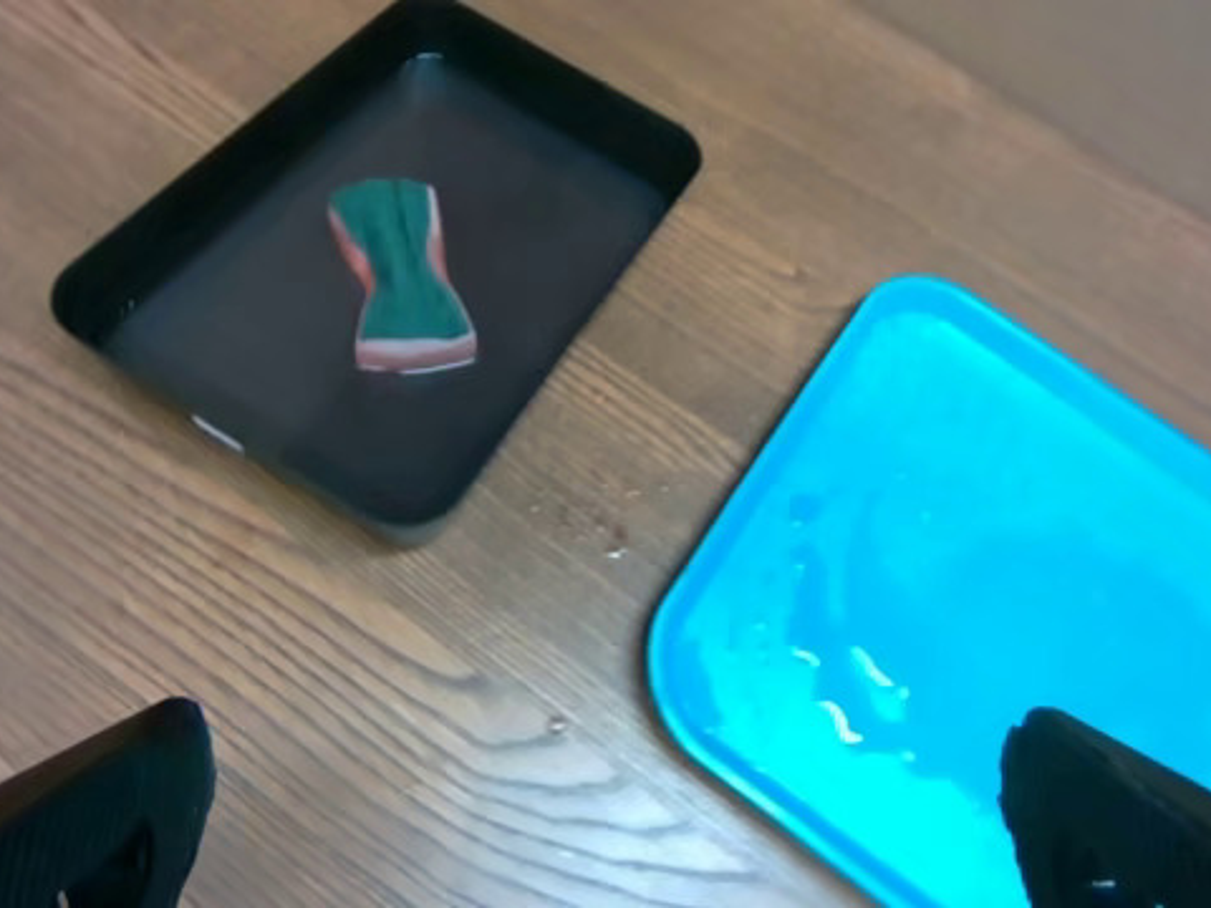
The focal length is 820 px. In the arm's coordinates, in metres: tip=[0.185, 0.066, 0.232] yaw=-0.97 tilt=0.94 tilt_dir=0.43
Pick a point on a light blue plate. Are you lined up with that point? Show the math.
Light blue plate: pixel (987, 556)
Spot straight below the gripper: (458, 825)
Gap right in the image ≈ 0.246 m
Gap up in the image ≈ 0.124 m
Image right, in the arm's axes = (cos(yaw), sin(yaw)) = (cos(-0.97), sin(-0.97)) = (0.565, -0.825)
Image up, in the arm's axes = (-sin(yaw), cos(yaw)) = (0.825, 0.565)
Move = gap right × image right + gap up × image up = 0.246 × (0.565, -0.825) + 0.124 × (0.825, 0.565) = (0.241, -0.133) m
Target = tip + move = (0.185, 0.066) + (0.241, -0.133) = (0.426, -0.067) m
Length of the move = √(0.241² + (-0.133)²) = 0.275 m
Lined up (within 0.02 m)? 0.275 ≥ 0.02, so no
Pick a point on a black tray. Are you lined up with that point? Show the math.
Black tray: pixel (213, 293)
Spot straight below the gripper: (458, 825)
Gap right in the image ≈ -0.129 m
Gap up in the image ≈ 0.220 m
Image right, in the arm's axes = (cos(yaw), sin(yaw)) = (cos(-0.97), sin(-0.97)) = (0.565, -0.825)
Image up, in the arm's axes = (-sin(yaw), cos(yaw)) = (0.825, 0.565)
Move = gap right × image right + gap up × image up = -0.129 × (0.565, -0.825) + 0.220 × (0.825, 0.565) = (0.109, 0.231) m
Target = tip + move = (0.185, 0.066) + (0.109, 0.231) = (0.294, 0.297) m
Length of the move = √(0.109² + 0.231²) = 0.255 m
Lined up (within 0.02 m)? 0.255 ≥ 0.02, so no
